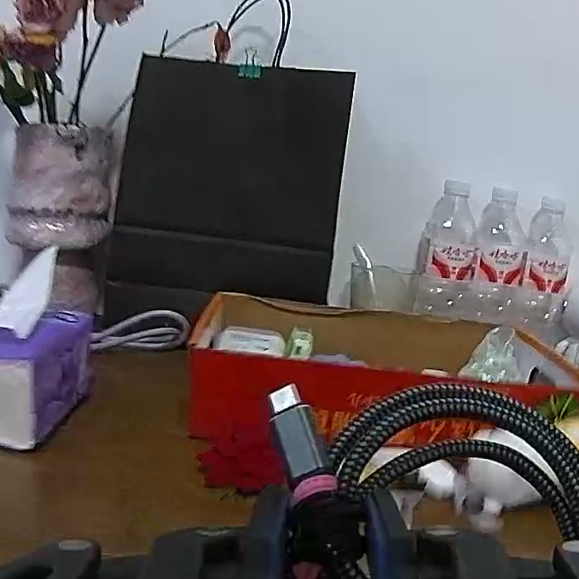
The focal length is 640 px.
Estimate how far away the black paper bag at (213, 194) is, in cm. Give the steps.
Actual size ≈ 24.4 cm
Edges: (119, 183), (337, 210)
Size in pixels = √((337 − 119)² + (210 − 183)²) = 220 px
Depth = focal length × actual size / size in pixels = 640 × 24.4 / 220 = 71.0 cm
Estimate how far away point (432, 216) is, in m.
0.773
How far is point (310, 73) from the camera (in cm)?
65.3
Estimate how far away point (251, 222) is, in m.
0.680
